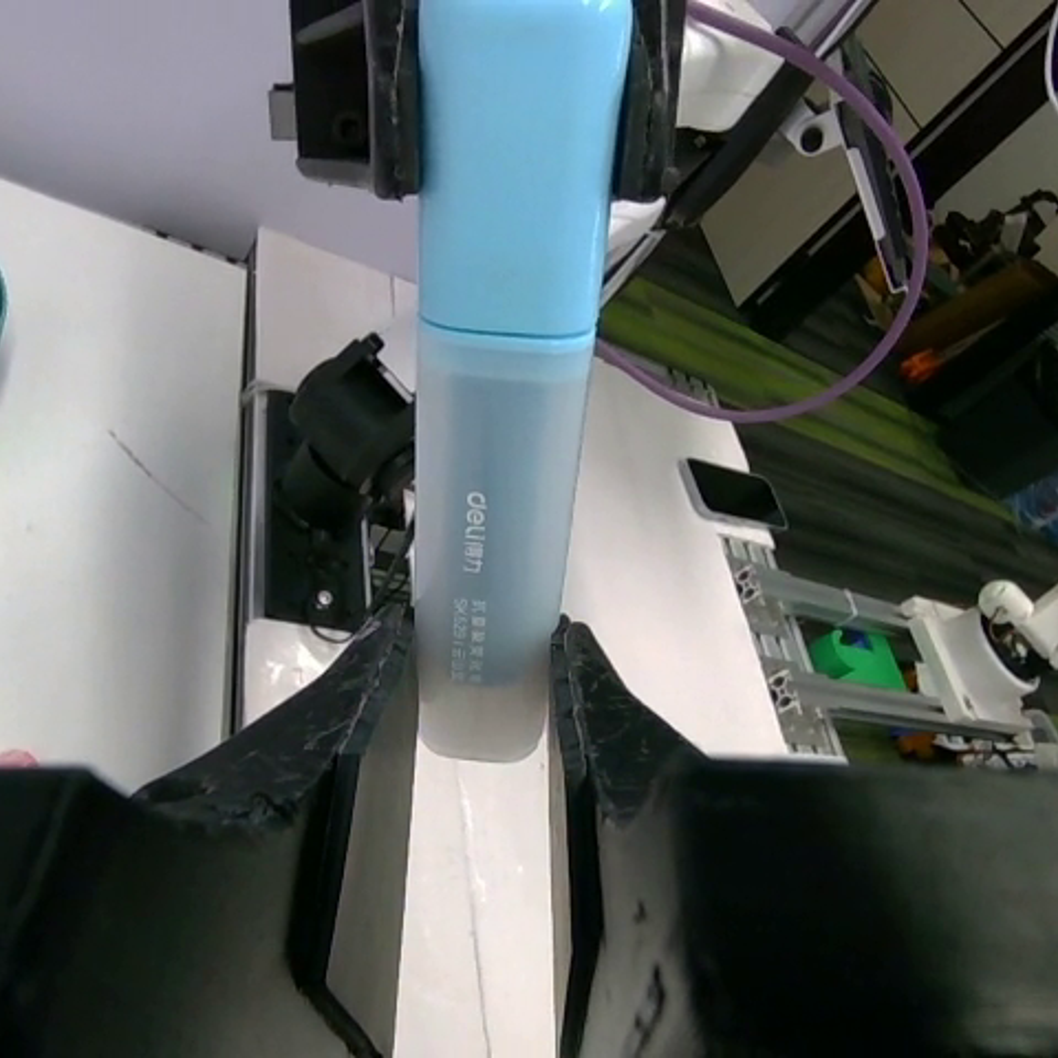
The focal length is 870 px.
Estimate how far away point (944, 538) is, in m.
3.59
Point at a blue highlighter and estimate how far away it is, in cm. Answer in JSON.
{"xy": [523, 76], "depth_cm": 9.0}
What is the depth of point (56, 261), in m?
0.62
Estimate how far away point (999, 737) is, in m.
1.03
